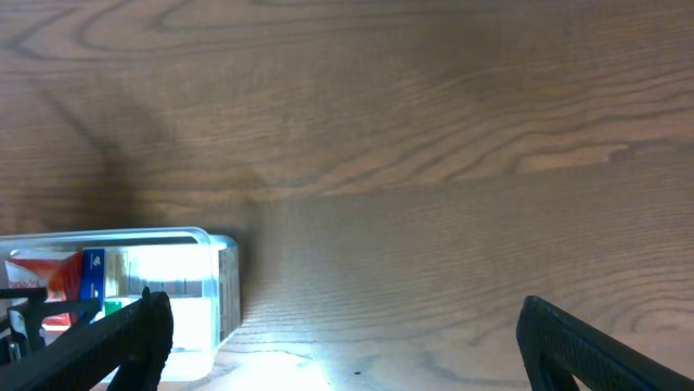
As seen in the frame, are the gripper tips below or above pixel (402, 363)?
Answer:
above
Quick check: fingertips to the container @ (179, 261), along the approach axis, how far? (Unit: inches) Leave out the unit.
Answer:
9
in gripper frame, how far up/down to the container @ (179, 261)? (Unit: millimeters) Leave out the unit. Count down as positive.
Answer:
152
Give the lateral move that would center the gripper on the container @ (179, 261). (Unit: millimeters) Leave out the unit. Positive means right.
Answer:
-179
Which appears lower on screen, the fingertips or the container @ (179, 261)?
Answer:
the fingertips
